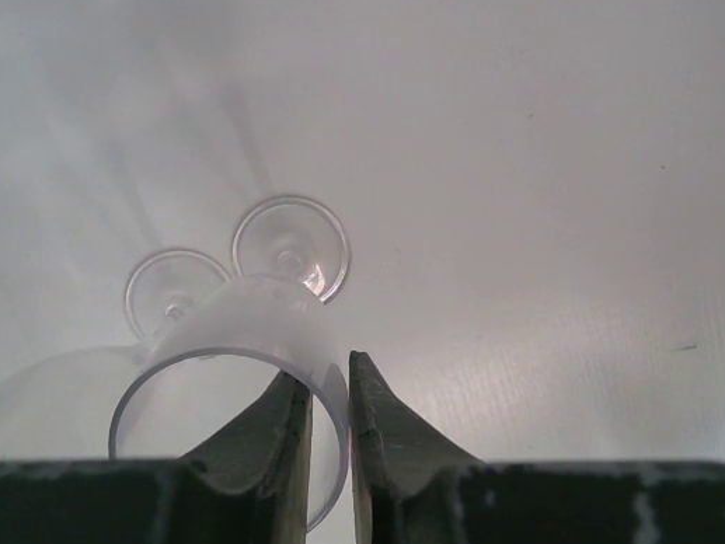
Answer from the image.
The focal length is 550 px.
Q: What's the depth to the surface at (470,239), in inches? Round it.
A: About 13 inches from the camera.
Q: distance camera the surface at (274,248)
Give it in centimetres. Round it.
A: Estimated at 32 centimetres.
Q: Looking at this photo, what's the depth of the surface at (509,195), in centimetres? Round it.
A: The surface at (509,195) sits about 32 centimetres away.
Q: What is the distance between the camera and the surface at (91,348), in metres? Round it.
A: 0.33 metres.
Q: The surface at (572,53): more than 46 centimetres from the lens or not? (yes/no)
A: no
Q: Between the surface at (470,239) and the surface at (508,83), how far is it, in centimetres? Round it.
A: Estimated: 9 centimetres.
